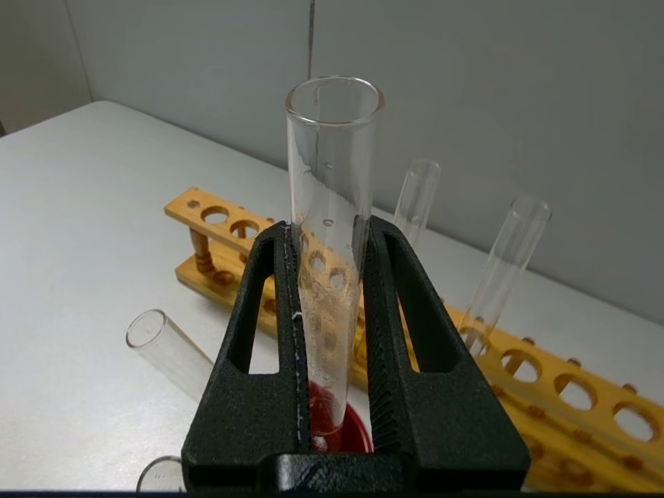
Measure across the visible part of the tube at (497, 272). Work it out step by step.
Real size: about 1.5 cm
Opposite edges: (485, 267), (515, 281)
Size in the image = sqrt((515 - 485)^2 + (281 - 267)^2) = 33 px
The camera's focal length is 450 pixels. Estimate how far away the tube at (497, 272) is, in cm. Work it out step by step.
Depth = focal length * real size / size in the image = 450 * 1.5 / 33 = 20.5 cm
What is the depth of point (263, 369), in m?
0.35
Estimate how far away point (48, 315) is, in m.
0.39
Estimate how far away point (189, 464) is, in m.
0.07
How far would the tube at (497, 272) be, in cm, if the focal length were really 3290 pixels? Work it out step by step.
Depth = focal length * real size / size in the image = 3290 * 1.5 / 33 = 149.5 cm
